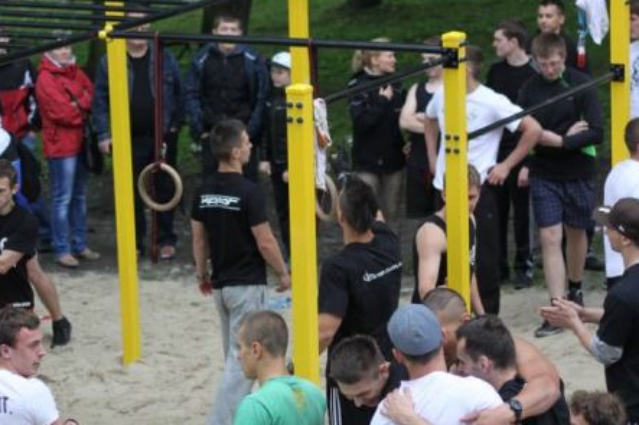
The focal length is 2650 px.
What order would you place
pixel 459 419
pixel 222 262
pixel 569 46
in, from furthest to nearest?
1. pixel 569 46
2. pixel 222 262
3. pixel 459 419

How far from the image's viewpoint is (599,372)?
52.4 ft

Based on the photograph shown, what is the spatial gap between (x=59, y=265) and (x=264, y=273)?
17.6 feet

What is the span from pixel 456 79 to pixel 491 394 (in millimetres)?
3628

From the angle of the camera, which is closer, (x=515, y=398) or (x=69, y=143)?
(x=515, y=398)

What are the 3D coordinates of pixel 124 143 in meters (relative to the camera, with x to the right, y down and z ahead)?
(-1.25, -0.44, 16.95)

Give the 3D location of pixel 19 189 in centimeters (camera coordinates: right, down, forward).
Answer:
(-196, -15, 1729)

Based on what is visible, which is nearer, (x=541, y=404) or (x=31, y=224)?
(x=541, y=404)

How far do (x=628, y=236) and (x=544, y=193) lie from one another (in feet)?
18.8

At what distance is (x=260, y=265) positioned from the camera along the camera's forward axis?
14.8 m

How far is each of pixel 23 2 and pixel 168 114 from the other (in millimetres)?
2935

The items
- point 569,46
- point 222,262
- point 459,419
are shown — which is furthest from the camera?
point 569,46

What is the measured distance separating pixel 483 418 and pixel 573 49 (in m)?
9.10

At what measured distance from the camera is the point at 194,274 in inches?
777

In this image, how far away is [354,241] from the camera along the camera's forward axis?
12.6m

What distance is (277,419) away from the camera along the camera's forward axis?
951cm

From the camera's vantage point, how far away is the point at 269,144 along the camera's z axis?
19.6m

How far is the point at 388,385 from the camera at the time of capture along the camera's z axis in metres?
12.0

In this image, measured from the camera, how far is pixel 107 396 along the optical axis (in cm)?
1637

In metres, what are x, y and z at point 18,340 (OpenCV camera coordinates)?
(-1.13, 0.48, 9.95)

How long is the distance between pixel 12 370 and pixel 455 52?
361 cm

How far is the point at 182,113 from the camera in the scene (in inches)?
778
